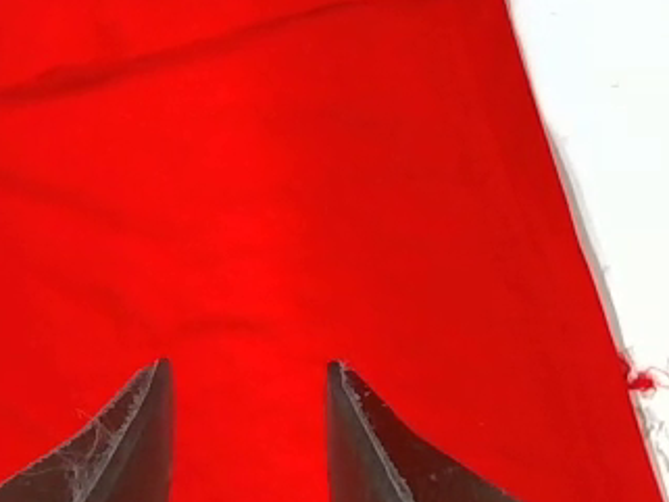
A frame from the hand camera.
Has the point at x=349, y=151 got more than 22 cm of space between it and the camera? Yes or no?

Yes.

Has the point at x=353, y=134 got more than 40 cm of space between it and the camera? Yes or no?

No.

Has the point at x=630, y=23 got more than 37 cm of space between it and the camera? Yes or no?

No.

